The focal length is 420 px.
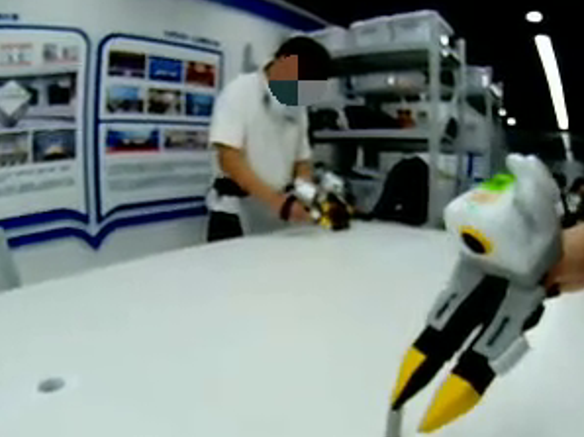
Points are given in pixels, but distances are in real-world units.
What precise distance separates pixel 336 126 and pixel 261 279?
1785 mm

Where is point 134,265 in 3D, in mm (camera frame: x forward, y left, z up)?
(1110, 446, -121)

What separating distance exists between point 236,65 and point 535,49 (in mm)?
3651

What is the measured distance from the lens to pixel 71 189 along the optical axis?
207.8 centimetres

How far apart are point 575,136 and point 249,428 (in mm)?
6052

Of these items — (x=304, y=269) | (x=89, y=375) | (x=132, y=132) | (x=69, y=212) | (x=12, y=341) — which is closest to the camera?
(x=89, y=375)

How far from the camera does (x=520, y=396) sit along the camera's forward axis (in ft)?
1.34

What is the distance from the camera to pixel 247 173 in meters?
1.50

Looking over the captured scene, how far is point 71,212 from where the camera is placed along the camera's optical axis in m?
2.09

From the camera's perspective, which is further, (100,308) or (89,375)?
(100,308)

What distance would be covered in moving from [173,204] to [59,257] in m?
0.83

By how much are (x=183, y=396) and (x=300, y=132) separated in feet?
4.64

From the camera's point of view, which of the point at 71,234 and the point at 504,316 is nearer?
the point at 504,316

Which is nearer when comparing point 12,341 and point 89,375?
point 89,375

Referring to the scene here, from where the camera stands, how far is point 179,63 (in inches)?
100.69

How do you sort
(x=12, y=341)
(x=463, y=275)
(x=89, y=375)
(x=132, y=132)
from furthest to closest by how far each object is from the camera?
(x=132, y=132), (x=12, y=341), (x=89, y=375), (x=463, y=275)

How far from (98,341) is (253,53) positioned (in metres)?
2.89

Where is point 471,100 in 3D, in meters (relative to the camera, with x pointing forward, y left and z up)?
(3.188, -1.476, 1.041)

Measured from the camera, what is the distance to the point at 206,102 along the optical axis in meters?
2.77

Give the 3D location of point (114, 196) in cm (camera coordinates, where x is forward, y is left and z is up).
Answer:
(230.3, 104.2, 15.6)

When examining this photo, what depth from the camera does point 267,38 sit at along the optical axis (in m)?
3.15

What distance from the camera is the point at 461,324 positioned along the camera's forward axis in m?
0.29

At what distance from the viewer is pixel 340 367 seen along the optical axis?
0.51 m
